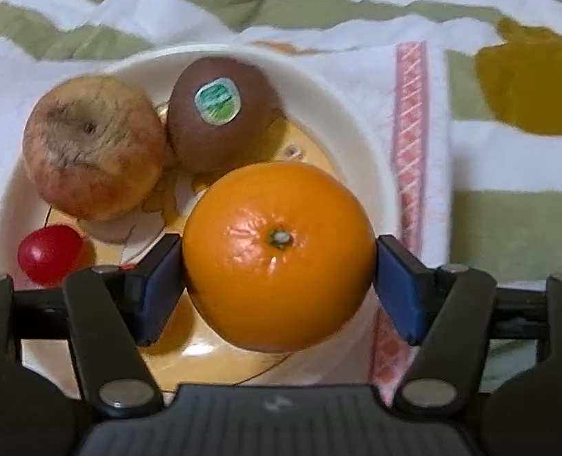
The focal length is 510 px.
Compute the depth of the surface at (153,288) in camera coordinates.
About 11.4 cm.
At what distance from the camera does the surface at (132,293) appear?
About 10.7 cm.
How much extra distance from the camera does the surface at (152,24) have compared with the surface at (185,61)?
About 25.7 cm.
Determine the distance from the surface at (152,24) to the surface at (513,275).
About 44.5 cm.
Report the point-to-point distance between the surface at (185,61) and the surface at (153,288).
About 18.8 cm.
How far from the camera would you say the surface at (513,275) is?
About 37.7 cm.
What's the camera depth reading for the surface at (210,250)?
About 12.8 cm.
